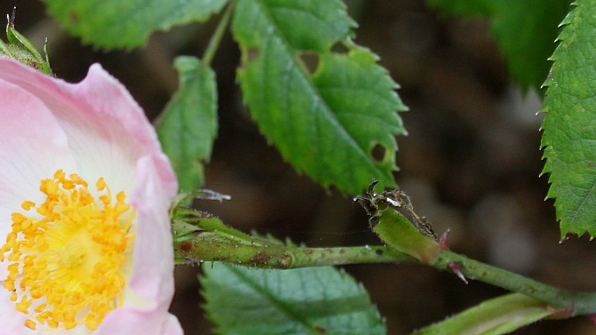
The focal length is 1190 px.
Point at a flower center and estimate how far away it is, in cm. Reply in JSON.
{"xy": [68, 255], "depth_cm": 13.9}
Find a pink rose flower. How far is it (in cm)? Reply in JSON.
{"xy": [24, 247], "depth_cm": 14.2}
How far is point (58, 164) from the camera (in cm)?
14.0
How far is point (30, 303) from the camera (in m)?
0.14
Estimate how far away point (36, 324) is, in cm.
14.1
